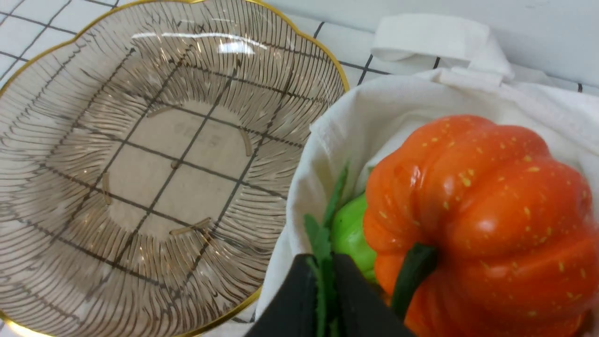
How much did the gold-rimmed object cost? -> I can't tell its price from the photo.
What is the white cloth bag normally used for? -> carrying things
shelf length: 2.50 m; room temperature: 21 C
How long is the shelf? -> 2.50 m
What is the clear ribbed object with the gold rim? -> a bowl
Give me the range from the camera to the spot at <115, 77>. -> Along the camera's viewing axis, the spot at <115, 77> is 33.2 cm out.
